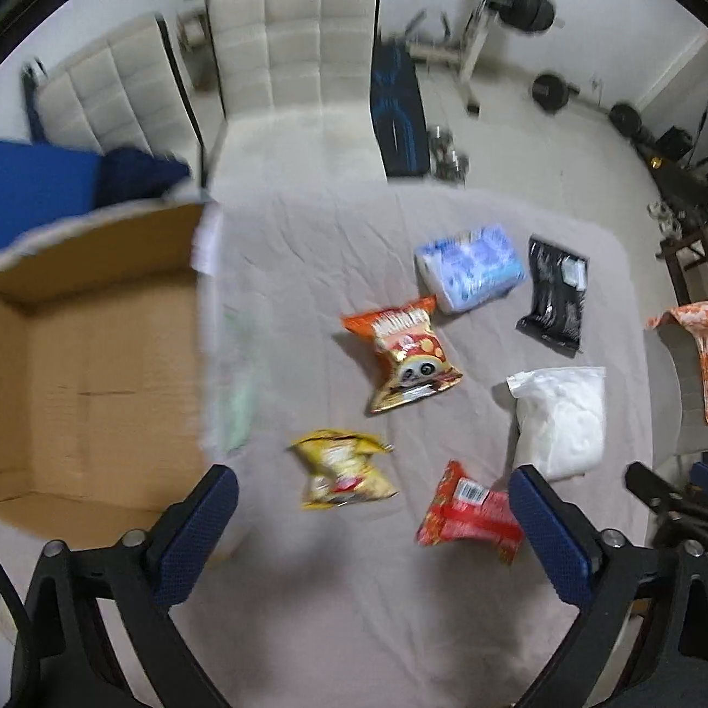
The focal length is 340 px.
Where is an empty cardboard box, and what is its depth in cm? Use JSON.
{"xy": [86, 371], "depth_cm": 27.5}
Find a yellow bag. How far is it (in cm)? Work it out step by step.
Position in the image: (342, 474)
Edges: (337, 429), (350, 503)
Size in pixels = sqrt((350 - 337)^2 + (503 - 429)^2) = 75 px
True size ≈ 6.8 cm
Distance = focal length * true size / size in pixels = 340 * 6.8 / 75 = 30.8 cm
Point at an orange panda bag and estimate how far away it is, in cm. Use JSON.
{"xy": [405, 354], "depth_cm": 29.0}
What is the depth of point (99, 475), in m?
0.257
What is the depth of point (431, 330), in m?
0.308
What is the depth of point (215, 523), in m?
0.093
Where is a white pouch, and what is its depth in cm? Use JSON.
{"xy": [560, 422], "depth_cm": 28.7}
